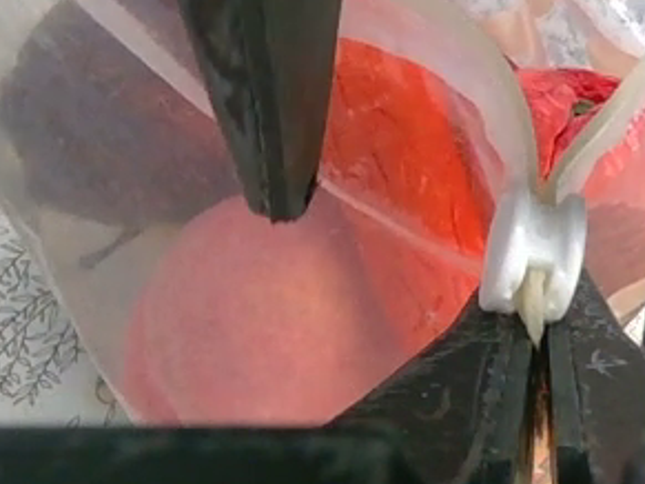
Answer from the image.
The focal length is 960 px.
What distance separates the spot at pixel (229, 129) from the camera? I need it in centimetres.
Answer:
10.3cm
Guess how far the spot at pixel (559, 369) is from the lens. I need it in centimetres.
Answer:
9.4cm
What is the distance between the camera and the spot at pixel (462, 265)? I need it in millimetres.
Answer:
174mm
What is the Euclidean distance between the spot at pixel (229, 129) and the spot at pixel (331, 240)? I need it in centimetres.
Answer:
9.8cm
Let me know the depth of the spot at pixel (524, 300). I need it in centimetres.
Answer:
11.5cm
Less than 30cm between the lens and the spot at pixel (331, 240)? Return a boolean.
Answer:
true
